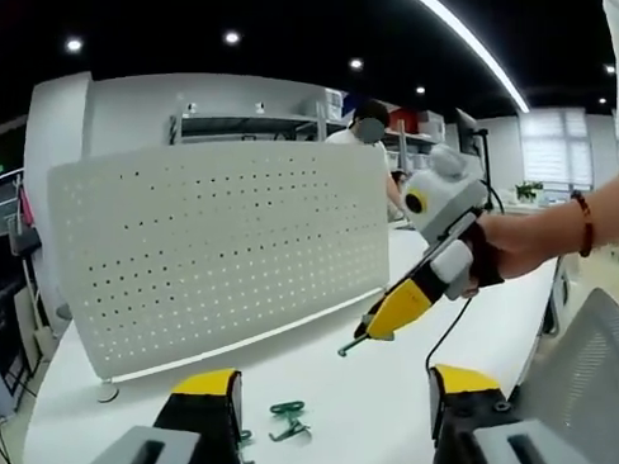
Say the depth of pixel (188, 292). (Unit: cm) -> approximately 41.2 cm
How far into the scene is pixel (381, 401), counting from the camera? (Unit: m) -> approximately 0.291 m
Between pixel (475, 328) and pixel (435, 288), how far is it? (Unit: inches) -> approximately 13.9 in
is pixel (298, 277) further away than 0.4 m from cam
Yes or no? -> yes
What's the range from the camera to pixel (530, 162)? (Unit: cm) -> approximately 400.3 cm
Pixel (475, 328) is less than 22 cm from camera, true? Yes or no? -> no
